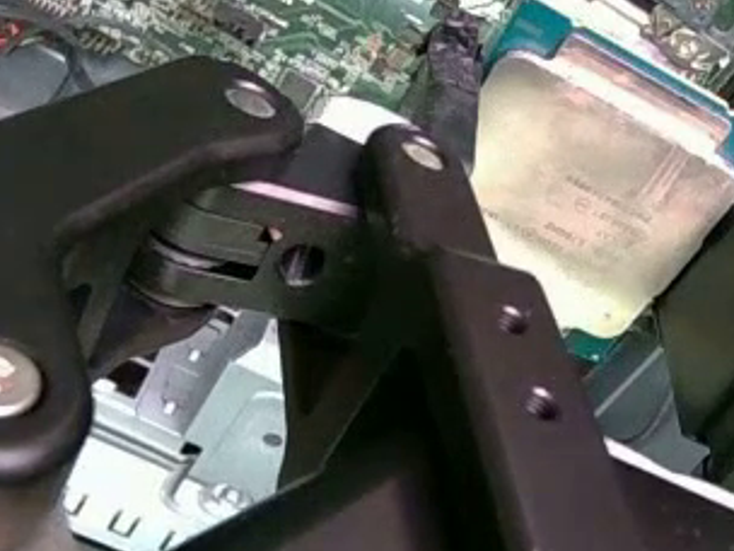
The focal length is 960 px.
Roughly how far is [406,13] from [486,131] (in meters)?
0.177

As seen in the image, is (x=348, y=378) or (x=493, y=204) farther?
(x=493, y=204)

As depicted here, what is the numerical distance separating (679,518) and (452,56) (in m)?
0.076

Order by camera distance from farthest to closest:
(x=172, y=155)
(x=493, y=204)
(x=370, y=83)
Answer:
(x=370, y=83), (x=493, y=204), (x=172, y=155)

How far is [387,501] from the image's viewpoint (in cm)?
7.3

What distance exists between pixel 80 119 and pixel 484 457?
0.160 ft

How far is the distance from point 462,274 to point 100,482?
27.4 centimetres

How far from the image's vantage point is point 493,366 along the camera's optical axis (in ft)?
0.257

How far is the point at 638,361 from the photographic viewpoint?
1.207ft

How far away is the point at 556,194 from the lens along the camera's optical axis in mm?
142

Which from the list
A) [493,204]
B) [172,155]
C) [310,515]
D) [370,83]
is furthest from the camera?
[370,83]

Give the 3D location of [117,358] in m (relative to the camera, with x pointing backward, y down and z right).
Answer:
(-0.102, 0.008, -0.025)

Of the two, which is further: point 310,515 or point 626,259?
point 626,259

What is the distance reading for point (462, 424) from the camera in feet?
0.244

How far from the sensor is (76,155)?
0.285ft

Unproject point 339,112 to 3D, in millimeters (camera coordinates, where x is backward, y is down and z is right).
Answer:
(-122, -21, -3)

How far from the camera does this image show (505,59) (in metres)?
0.131

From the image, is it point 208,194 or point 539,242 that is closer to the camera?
point 208,194

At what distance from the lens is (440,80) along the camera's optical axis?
0.131 meters

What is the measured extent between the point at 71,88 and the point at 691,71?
0.669ft

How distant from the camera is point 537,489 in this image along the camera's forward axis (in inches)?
2.70

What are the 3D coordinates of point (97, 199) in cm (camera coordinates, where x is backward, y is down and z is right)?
(-8.4, -0.6, -2.2)

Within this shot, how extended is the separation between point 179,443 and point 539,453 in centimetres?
26.2
